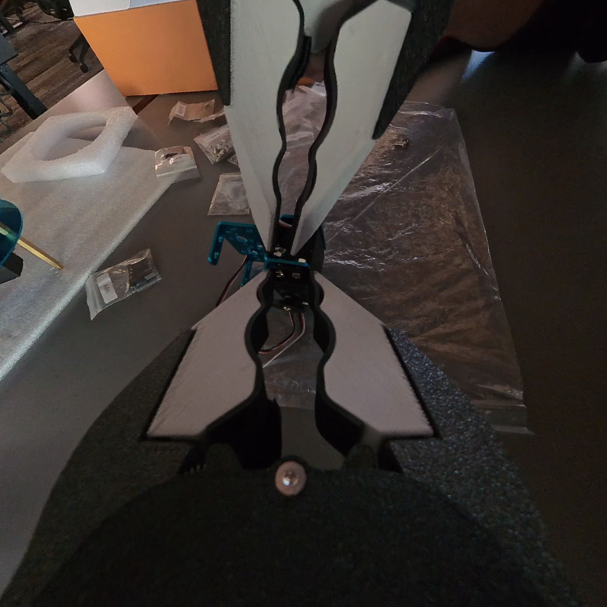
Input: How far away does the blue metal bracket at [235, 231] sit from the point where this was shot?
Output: 16.1 centimetres
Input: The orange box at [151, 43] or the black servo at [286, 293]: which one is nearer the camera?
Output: the black servo
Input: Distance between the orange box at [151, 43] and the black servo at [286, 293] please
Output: 39.2 centimetres
